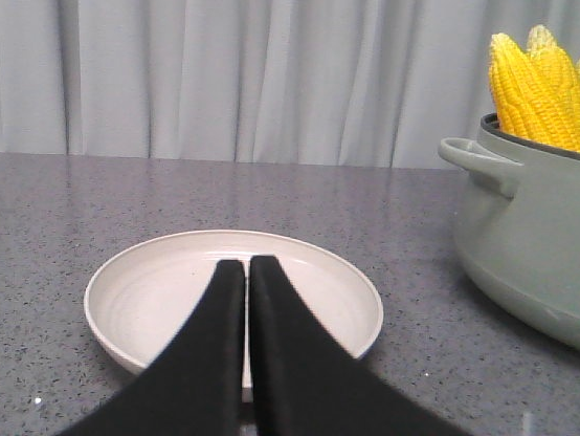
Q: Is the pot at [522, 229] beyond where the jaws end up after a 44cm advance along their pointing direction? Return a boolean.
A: false
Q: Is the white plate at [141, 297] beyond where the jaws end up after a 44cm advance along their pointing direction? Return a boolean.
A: false
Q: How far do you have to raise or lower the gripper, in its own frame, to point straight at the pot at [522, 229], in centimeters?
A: down by 9.6cm
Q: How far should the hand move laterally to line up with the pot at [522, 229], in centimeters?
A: right by 18.8cm
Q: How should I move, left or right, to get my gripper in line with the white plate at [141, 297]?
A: left
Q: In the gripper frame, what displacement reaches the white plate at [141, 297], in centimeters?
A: left by 7.1cm, down by 15.4cm and forward by 21.1cm
